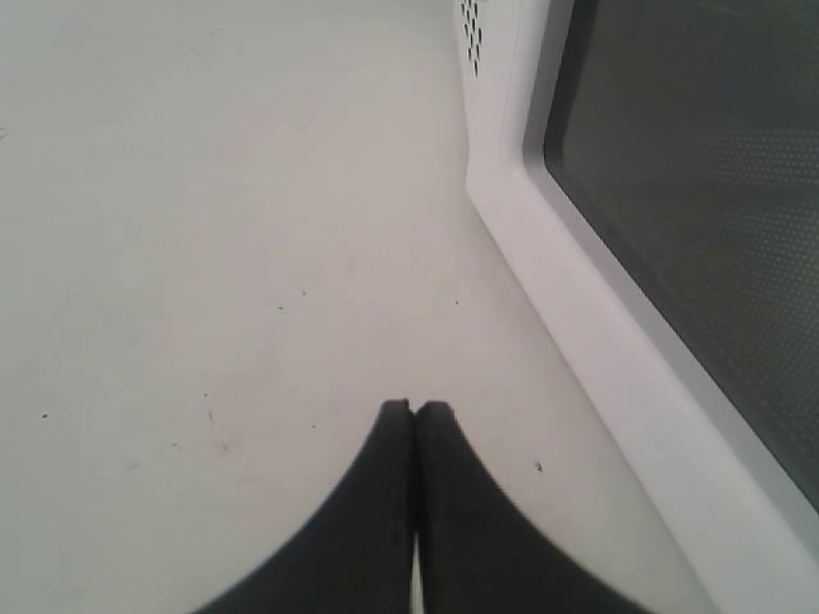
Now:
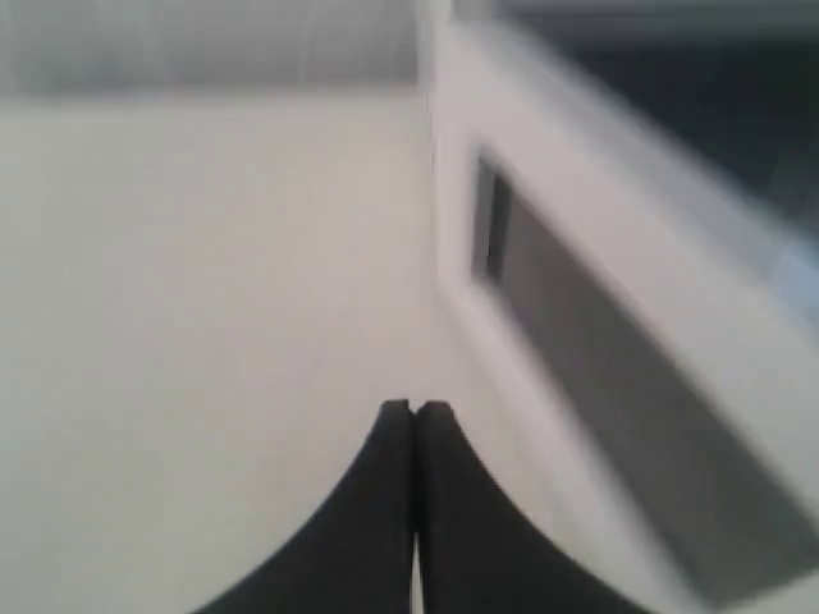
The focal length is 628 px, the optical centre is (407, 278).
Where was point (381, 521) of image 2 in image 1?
on the gripper
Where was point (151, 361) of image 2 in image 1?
[47, 293]
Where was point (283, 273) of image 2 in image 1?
[244, 210]
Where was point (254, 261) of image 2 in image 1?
[207, 197]
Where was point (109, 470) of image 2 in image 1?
out of view
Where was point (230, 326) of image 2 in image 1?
[165, 261]
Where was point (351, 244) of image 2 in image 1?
[334, 188]
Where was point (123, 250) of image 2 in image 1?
[40, 175]
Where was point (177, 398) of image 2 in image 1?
[72, 338]
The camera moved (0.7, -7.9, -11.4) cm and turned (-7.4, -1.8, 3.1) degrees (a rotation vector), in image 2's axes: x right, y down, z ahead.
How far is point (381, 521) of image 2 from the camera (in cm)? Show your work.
In image 1: it moves with the camera, so can't triangulate
Depth ≈ 7.7 cm
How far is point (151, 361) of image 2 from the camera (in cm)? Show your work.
In image 1: (47, 293)
Lens distortion: small
Without the rotation = (47, 293) rotated by (7.4, 1.8, -3.1) degrees = (71, 231)
Parallax in y = 231 - 361 = -130 px
Pixels from centre = 231 - 278 = -47 px
Depth = (focal length × move down - pixels from centre × move ahead) / parallax = (628 × (-7.9) - (-47) × (-11.4)) / (-130) = (-4961.2 - 535.8) / (-130) = -5497 / (-130) = 42.3 cm
